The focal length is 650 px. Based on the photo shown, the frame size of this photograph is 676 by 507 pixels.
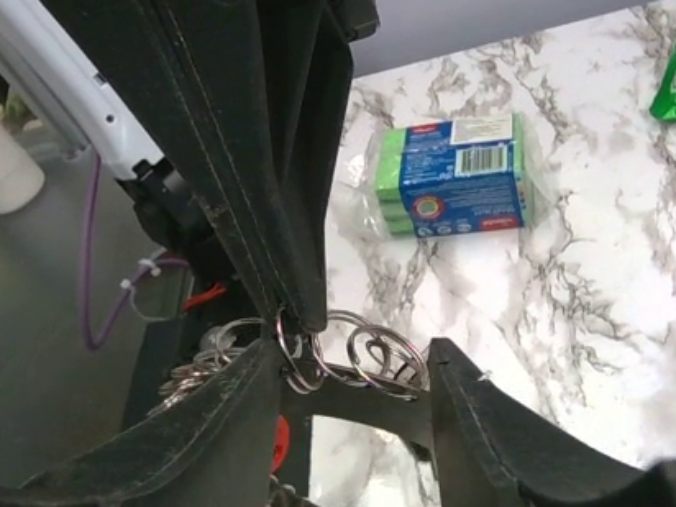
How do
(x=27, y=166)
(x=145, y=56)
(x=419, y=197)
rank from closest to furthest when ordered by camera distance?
(x=145, y=56)
(x=419, y=197)
(x=27, y=166)

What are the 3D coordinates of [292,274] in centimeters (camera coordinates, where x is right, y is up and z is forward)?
(-1.0, -0.5, 14.6)

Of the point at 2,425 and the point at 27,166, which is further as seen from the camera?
the point at 27,166

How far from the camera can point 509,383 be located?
43.6 cm

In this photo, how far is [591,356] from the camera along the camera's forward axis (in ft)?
1.404

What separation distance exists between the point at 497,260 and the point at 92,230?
441 millimetres

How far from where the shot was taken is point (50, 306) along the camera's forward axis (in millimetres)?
651

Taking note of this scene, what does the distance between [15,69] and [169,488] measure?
0.794 meters

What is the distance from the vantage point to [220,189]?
13.8cm

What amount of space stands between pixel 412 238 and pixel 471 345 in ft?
0.402

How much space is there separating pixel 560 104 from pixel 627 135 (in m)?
0.077

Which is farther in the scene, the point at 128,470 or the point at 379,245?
the point at 379,245

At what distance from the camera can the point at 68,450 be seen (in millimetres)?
526

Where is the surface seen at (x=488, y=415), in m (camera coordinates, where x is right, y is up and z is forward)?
(0.022, -0.024, 0.094)

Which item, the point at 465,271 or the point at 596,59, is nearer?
the point at 465,271

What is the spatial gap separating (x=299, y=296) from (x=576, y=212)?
1.368 feet

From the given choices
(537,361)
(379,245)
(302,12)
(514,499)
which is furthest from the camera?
(379,245)

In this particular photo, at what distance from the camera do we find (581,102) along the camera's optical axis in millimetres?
591

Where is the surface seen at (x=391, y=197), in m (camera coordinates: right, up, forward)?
(0.043, 0.044, 0.517)

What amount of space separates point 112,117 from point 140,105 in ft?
1.158

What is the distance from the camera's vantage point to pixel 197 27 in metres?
0.124

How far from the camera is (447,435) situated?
10.5 centimetres

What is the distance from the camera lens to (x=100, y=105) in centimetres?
45.3
